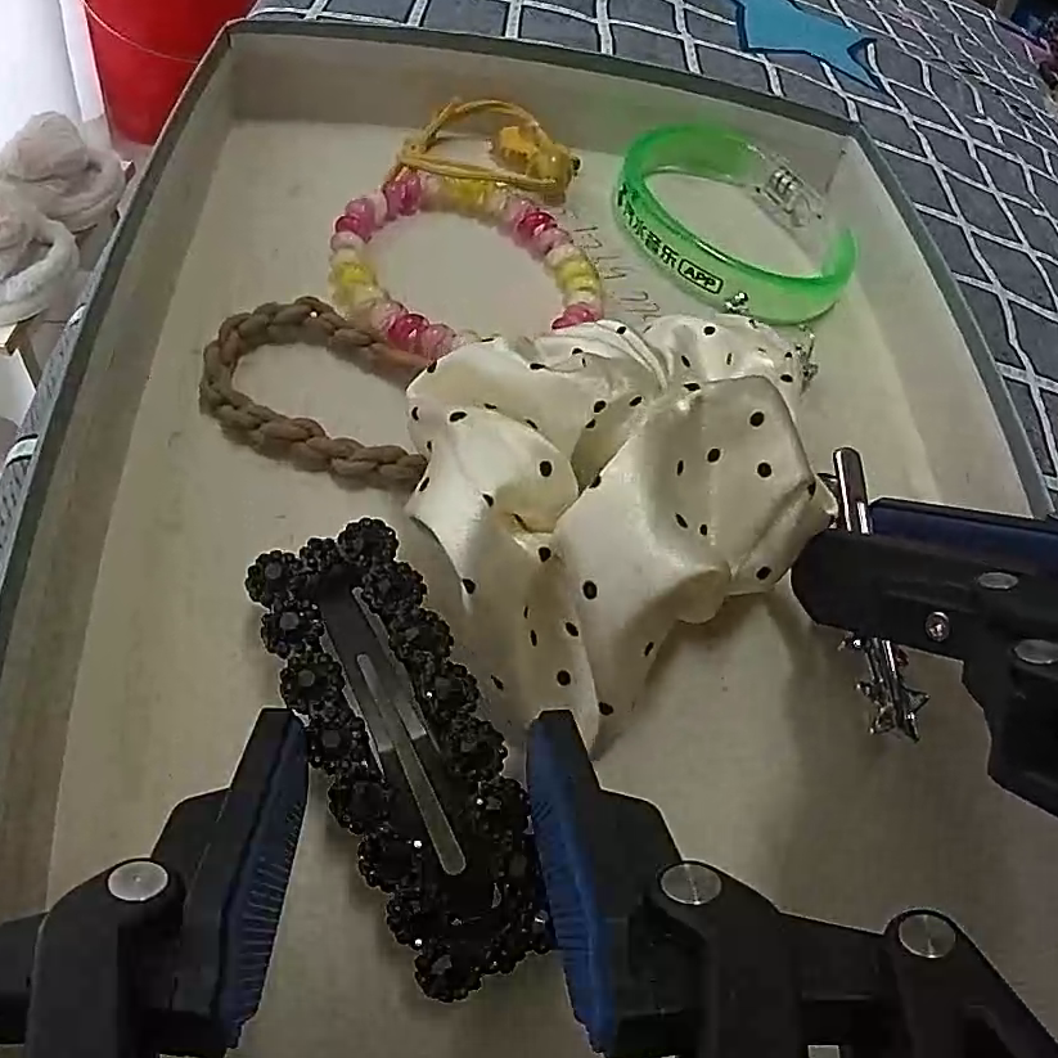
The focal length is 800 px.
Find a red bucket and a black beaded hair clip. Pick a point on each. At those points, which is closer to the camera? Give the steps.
Red bucket: pixel (154, 13), depth ≈ 85.2 cm
Black beaded hair clip: pixel (405, 743), depth ≈ 12.0 cm
Comparison: 12.0 < 85.2
Answer: black beaded hair clip
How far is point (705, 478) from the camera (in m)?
0.139
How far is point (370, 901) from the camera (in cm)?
12.5
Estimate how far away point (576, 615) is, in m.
0.128
